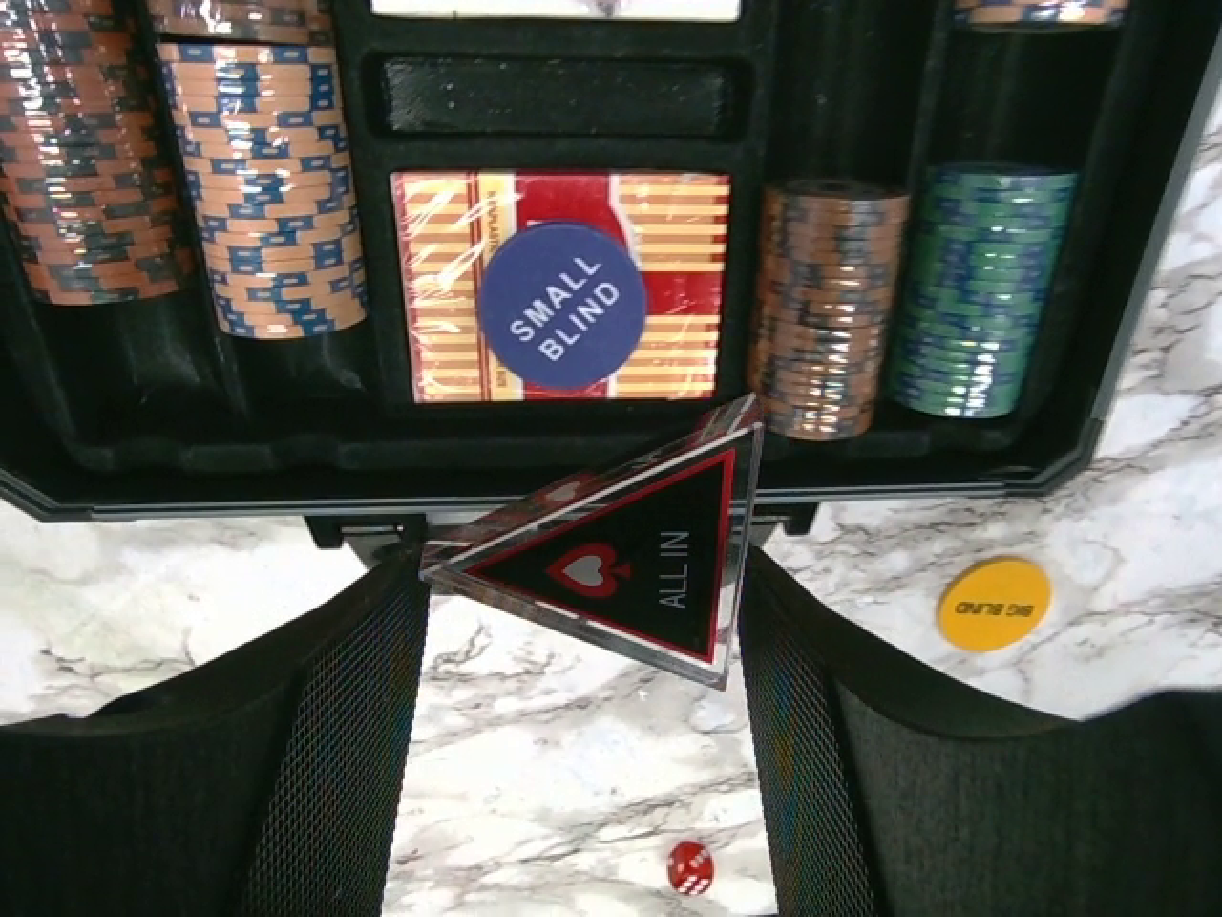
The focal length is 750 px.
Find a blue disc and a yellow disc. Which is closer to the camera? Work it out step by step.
Blue disc: at (562, 295), depth ≈ 20.9 cm
Yellow disc: at (999, 600), depth ≈ 31.3 cm
Compare the depths: 20.9 < 31.3
Closer: blue disc
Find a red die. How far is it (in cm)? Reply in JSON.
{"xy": [690, 868], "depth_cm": 36.8}
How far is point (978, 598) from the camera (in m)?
0.312
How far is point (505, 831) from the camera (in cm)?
36.2
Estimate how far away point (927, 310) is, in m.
0.214
